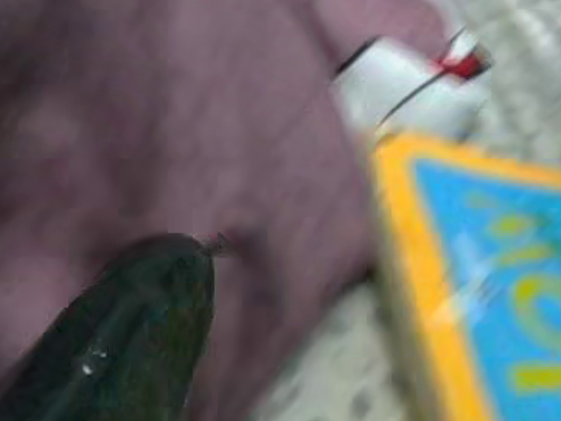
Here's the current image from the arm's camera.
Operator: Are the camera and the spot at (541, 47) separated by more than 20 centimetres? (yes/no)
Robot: Yes.
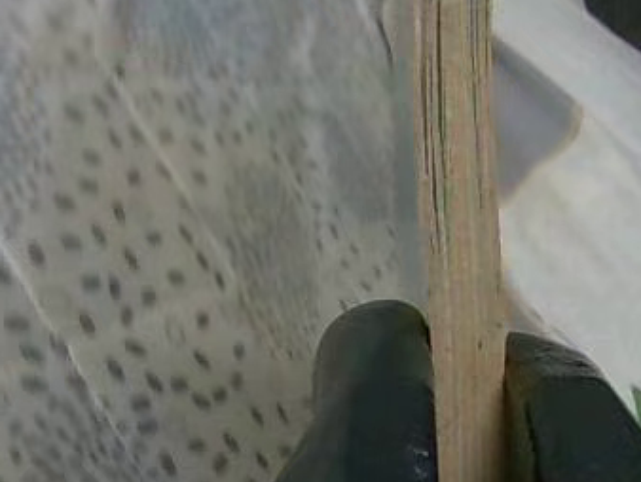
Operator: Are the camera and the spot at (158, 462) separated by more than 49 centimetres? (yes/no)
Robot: No.
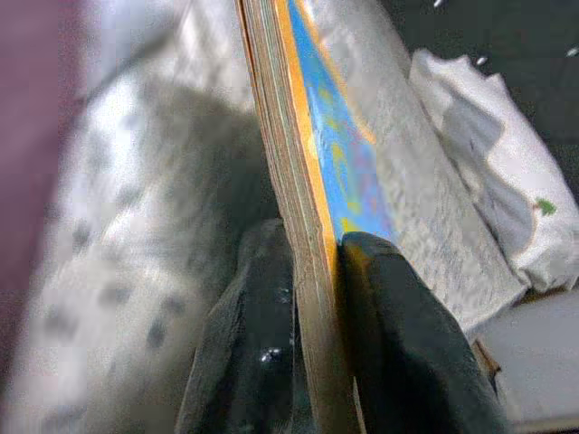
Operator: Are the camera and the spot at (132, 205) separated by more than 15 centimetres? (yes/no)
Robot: No.
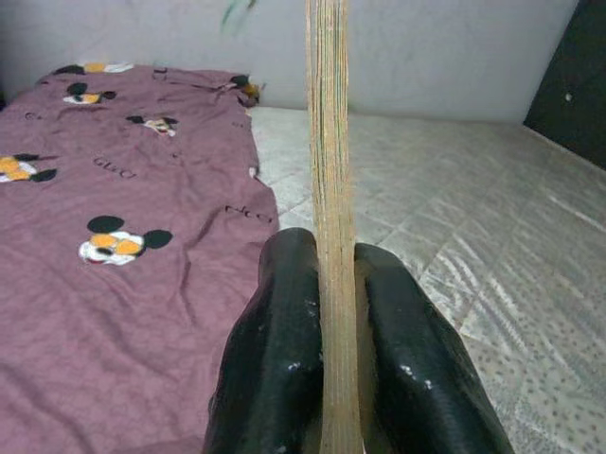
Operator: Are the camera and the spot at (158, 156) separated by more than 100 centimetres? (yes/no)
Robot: No.
